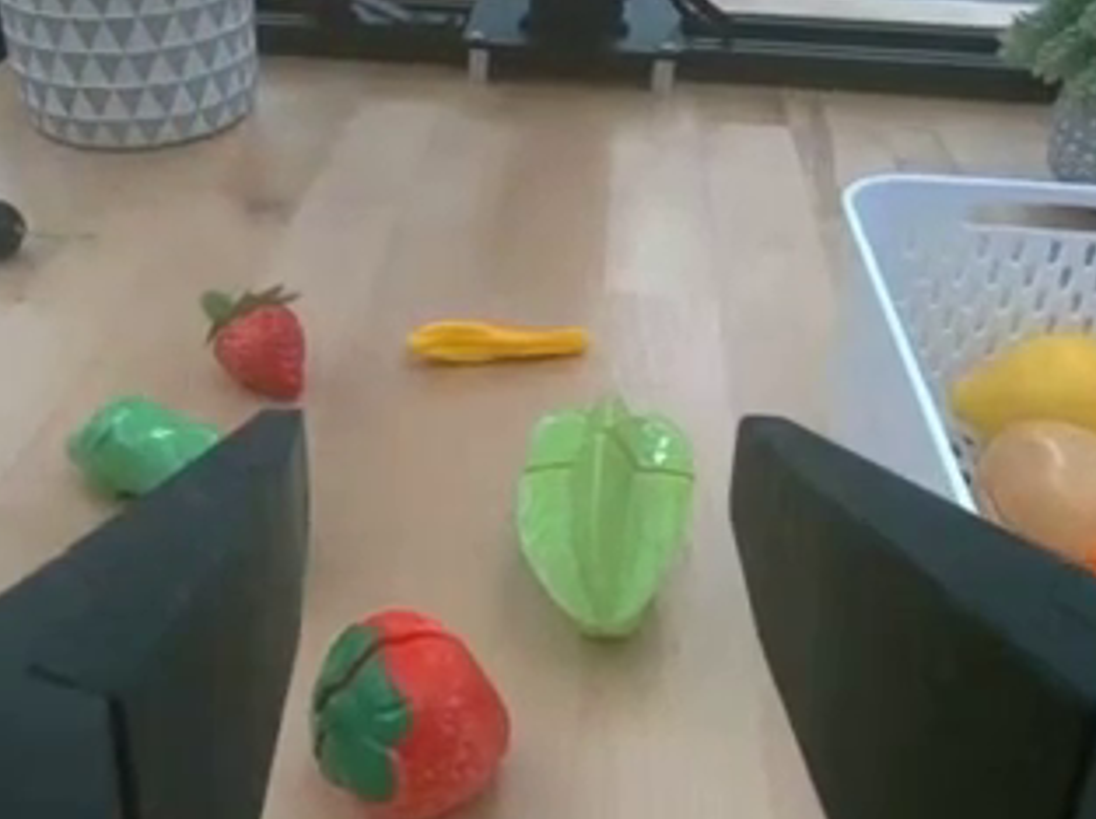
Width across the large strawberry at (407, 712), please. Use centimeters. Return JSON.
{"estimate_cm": 4.5}

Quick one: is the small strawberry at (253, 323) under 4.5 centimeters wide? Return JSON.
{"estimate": true}

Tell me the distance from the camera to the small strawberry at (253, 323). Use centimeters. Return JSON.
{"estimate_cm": 39.9}

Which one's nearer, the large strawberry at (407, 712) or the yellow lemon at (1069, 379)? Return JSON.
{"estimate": "large strawberry"}

